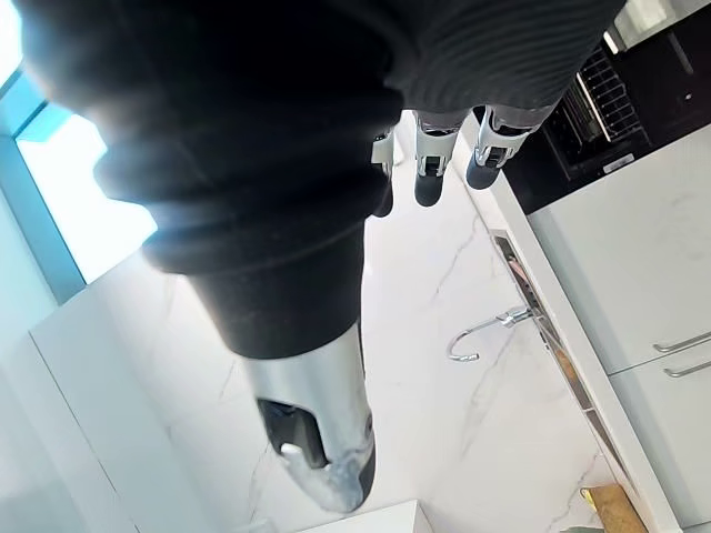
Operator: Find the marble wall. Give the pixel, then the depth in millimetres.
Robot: (x=468, y=443), 1219 millimetres
